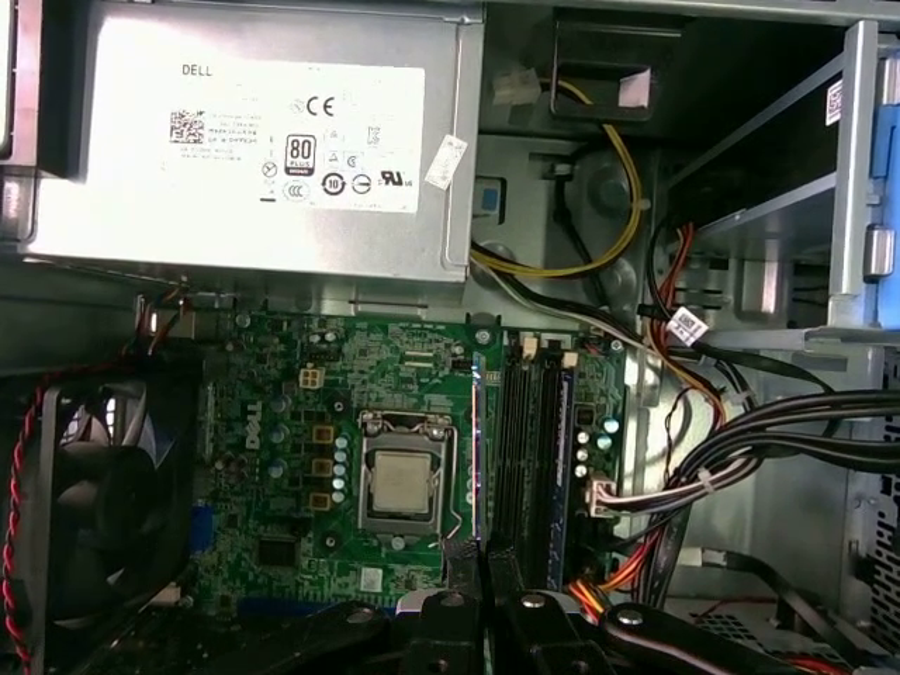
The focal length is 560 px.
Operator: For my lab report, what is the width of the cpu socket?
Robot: 4.6 cm
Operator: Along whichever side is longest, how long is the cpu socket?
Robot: 6.6 cm
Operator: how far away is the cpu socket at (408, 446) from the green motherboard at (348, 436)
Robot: 3.4 cm
